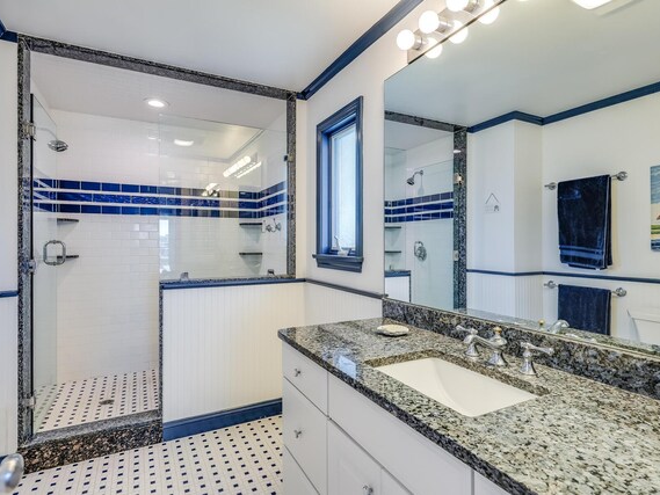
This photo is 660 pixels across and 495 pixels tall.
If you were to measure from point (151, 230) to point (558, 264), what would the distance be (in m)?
3.31

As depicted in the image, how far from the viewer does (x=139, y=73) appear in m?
2.42

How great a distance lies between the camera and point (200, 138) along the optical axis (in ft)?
9.31

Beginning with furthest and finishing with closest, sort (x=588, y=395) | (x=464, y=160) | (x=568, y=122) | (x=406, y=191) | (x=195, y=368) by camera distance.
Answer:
(x=195, y=368)
(x=406, y=191)
(x=464, y=160)
(x=568, y=122)
(x=588, y=395)

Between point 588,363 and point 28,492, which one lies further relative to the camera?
point 28,492

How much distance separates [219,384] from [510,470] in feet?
7.34

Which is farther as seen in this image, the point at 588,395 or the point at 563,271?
the point at 563,271

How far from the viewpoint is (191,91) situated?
266 cm

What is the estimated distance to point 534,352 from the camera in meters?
1.19

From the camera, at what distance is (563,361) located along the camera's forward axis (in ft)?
3.63

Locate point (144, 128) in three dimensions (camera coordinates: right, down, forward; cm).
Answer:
(-170, -109, 342)

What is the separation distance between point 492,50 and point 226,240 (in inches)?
83.7

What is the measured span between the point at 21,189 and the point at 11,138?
0.27 meters

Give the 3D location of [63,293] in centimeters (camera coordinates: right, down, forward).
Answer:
(-226, 39, 319)

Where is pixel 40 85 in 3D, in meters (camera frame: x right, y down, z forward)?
(-2.03, -1.14, 2.62)

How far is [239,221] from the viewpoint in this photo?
2.92 m

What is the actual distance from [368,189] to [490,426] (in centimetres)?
146

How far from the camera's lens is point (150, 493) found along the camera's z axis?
1864mm

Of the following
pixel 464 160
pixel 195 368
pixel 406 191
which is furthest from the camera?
pixel 195 368

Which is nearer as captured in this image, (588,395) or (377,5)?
(588,395)

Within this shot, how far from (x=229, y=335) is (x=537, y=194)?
2.06 m

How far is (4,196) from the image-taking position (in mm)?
2022

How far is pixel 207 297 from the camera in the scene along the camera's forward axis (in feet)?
8.15
